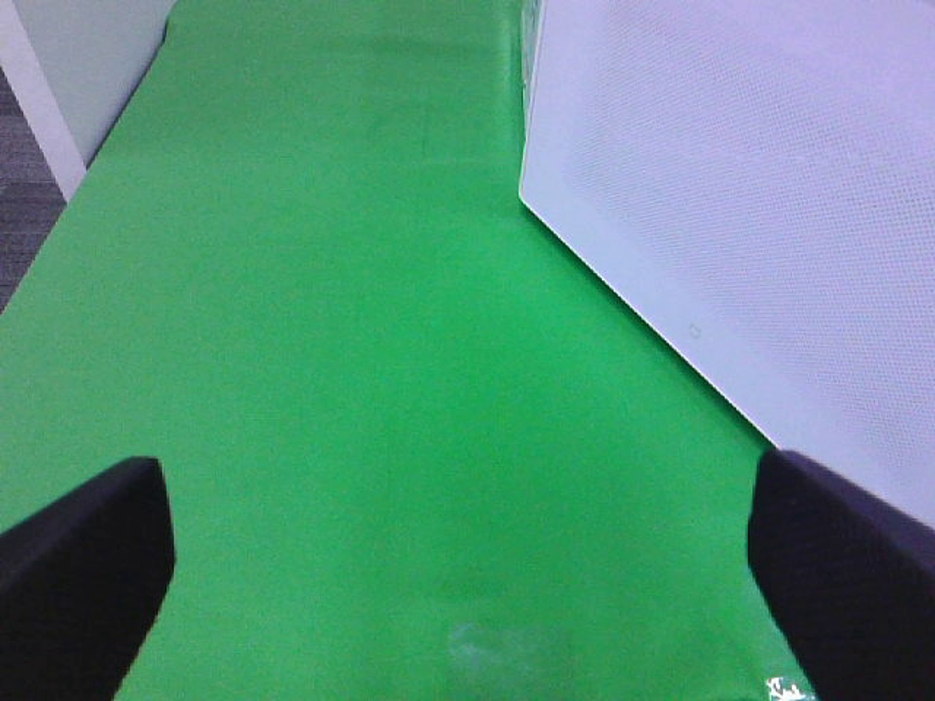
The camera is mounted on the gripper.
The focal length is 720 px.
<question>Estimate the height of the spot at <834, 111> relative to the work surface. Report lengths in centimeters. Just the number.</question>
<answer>19.8</answer>
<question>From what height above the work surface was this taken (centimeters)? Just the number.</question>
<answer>36.2</answer>
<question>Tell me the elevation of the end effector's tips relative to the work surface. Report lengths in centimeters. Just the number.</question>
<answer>25.1</answer>
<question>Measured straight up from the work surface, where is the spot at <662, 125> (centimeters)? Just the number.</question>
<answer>14.2</answer>
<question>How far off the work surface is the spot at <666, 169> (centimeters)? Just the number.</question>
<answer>12.0</answer>
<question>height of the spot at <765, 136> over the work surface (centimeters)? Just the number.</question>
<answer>17.0</answer>
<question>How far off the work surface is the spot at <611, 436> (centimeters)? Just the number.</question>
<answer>0.0</answer>
